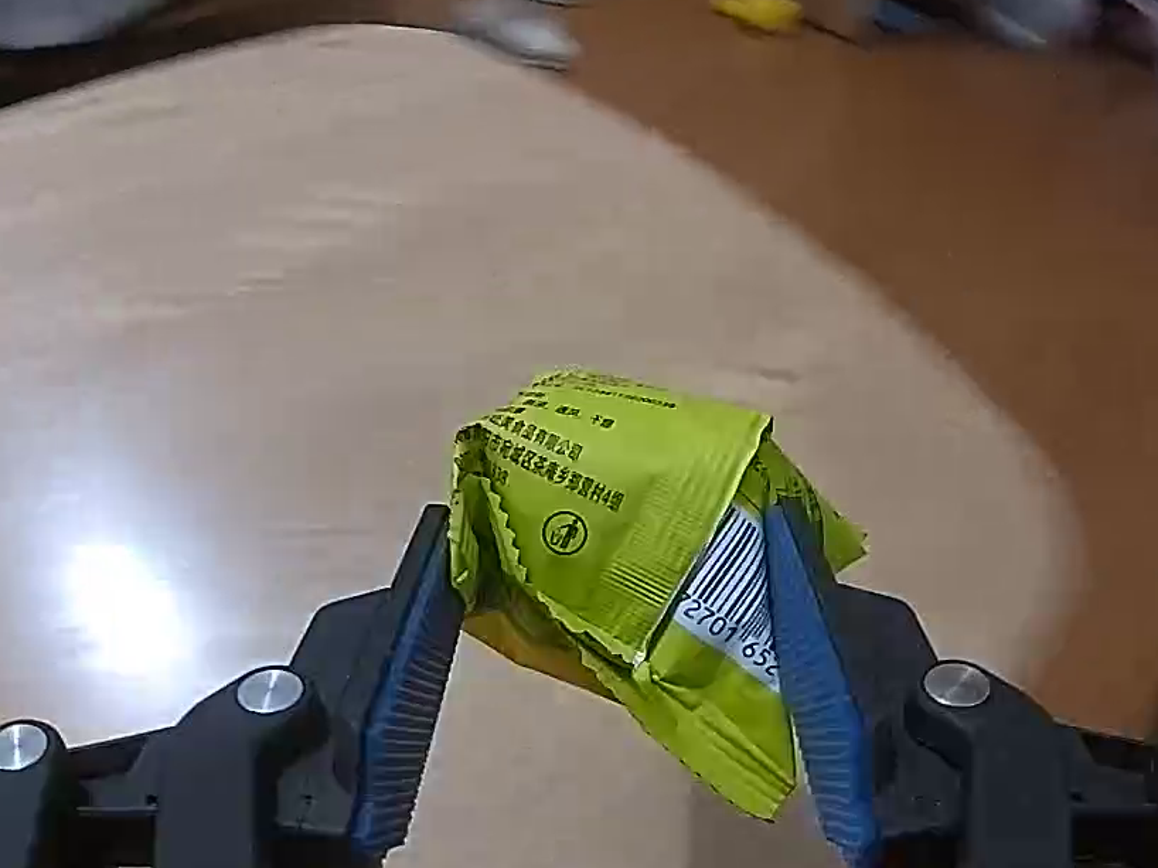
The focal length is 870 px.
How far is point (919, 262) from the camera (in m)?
1.217
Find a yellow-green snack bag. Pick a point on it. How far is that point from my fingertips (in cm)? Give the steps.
Where the fingertips would meet: pixel (602, 535), depth ≈ 13.1 cm
Yellow-green snack bag: pixel (603, 504), depth ≈ 12.6 cm
Forward = object depth - fingertip depth = 12.6 - 13.1 = -0.5 cm
Right of the fingertips ≈ 0.0 cm
Down from the fingertips ≈ -0.6 cm
Distance = √(forward² + right² + down²) = √((-0.5)² + 0.0² + (-0.6)²) = 0.8 cm
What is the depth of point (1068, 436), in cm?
97.7
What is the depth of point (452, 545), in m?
0.108
